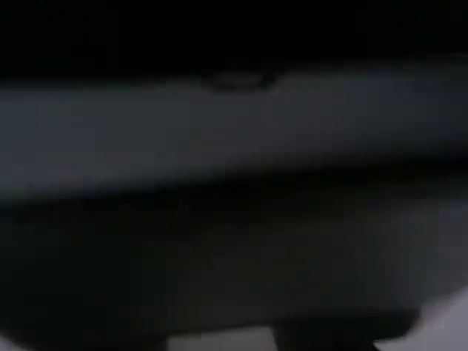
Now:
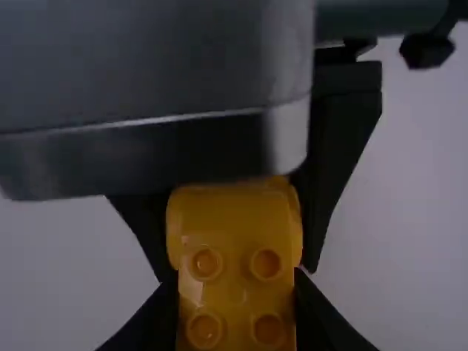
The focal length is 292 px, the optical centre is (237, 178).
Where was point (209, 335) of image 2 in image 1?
out of view
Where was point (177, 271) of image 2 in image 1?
on the gripper
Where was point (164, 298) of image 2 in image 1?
on the gripper
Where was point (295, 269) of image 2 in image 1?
on the gripper
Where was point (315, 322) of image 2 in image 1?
on the gripper
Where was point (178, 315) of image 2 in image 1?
on the gripper
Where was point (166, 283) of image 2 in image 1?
on the gripper
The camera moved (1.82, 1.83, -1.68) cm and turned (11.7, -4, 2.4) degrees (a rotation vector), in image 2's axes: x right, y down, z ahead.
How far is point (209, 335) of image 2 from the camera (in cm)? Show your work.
Same point in image 1: out of view, so can't triangulate
Depth ≈ 7.4 cm
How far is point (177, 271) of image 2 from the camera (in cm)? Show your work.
Same point in image 1: it moves with the camera, so can't triangulate
Depth ≈ 8.4 cm
